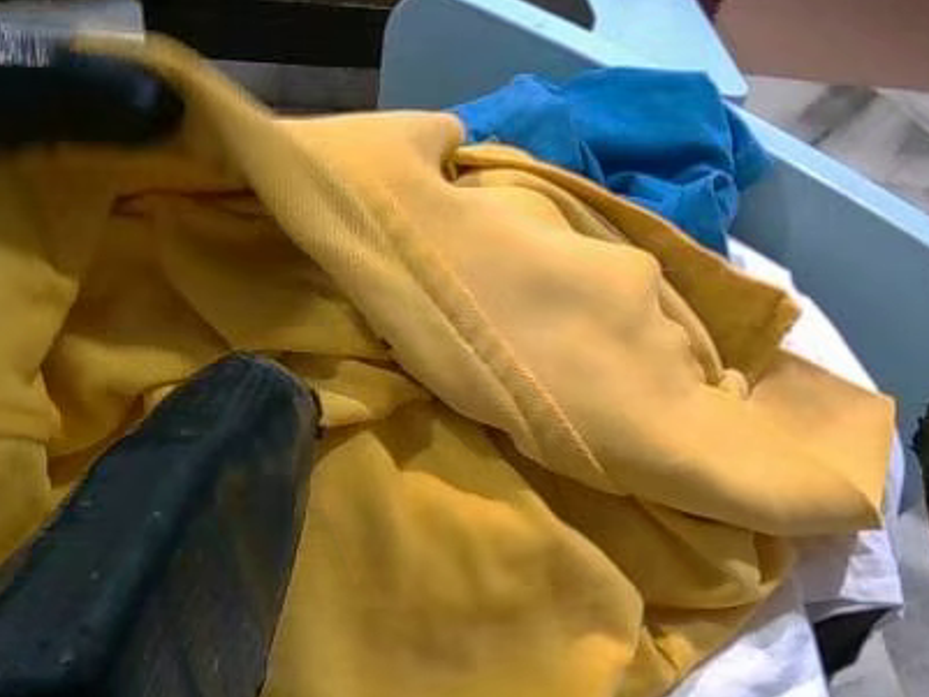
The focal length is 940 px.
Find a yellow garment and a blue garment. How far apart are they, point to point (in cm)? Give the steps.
Yellow garment: pixel (580, 457), depth ≈ 23.2 cm
Blue garment: pixel (647, 133), depth ≈ 40.3 cm
Difference across the image ≈ 13.3 cm
Depth difference = 40.3 - 23.2 = 17.1 cm
Distance = √(difference across the image² + depth difference²) = √(13.3² + 17.1²) = 21.7 cm
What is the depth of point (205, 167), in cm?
20.3
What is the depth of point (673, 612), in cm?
26.4
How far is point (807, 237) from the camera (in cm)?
43.1
